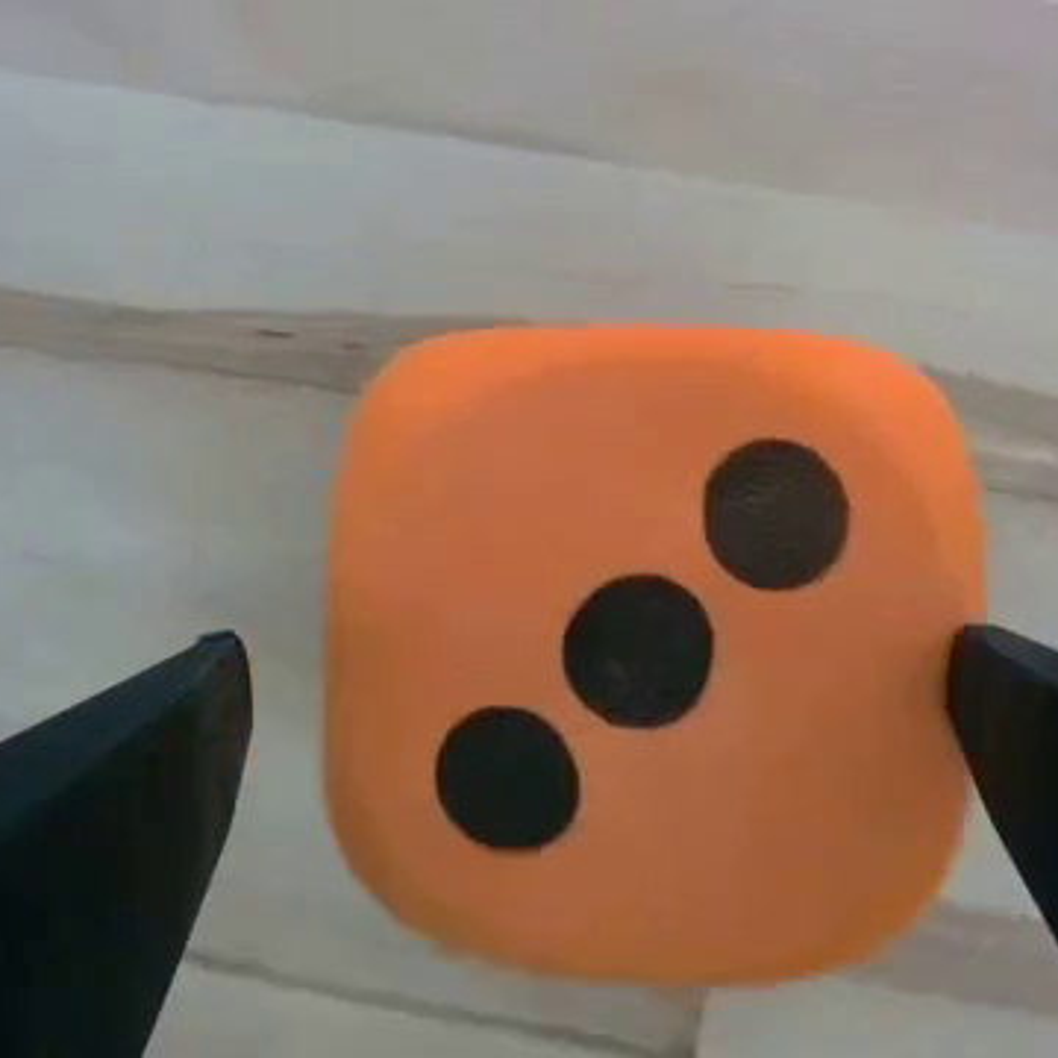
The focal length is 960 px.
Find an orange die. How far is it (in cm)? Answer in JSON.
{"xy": [662, 527], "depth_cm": 10.9}
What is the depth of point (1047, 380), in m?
0.185
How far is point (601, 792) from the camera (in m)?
0.111
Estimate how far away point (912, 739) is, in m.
0.113
